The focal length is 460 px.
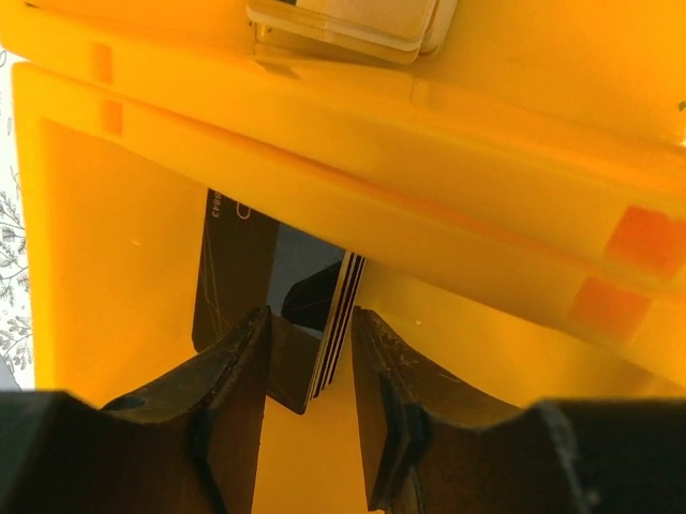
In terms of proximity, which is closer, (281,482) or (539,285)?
(539,285)

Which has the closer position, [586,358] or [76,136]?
[76,136]

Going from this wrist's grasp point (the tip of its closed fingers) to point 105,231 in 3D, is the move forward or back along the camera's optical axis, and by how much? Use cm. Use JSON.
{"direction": "back", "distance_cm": 2.9}

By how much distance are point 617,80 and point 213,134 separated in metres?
0.094

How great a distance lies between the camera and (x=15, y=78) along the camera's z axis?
0.303ft

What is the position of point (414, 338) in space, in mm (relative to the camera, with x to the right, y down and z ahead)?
(24, 27, 155)

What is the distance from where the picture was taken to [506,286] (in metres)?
0.061

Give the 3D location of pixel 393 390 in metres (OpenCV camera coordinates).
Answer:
(0.009, 0.023, 0.080)

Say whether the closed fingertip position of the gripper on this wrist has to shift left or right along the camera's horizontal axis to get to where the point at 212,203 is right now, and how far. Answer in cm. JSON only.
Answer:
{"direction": "left", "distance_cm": 3.3}

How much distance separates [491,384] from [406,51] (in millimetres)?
102

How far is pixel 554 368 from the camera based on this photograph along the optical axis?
13.6 cm

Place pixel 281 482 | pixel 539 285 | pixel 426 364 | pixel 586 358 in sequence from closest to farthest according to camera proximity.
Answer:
pixel 539 285
pixel 426 364
pixel 586 358
pixel 281 482

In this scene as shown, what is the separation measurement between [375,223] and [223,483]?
0.048m

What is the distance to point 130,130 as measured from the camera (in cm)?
8.3

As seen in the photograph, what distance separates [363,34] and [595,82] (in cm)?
5.7

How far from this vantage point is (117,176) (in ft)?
0.377

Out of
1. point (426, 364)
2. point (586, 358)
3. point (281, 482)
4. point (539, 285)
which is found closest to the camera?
point (539, 285)

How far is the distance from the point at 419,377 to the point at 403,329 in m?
0.069

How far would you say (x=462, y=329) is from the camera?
146 mm

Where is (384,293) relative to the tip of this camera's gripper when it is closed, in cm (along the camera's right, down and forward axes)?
(2.3, -0.8, 0.6)

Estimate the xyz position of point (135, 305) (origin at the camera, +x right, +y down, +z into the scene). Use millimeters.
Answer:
(-65, 15, 142)

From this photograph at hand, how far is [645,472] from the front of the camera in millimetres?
31

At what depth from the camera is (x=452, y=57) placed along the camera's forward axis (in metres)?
0.124

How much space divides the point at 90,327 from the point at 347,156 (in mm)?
103

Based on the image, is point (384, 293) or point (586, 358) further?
point (384, 293)

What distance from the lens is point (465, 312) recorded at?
0.144 metres

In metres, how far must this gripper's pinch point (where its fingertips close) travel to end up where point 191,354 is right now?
0.062
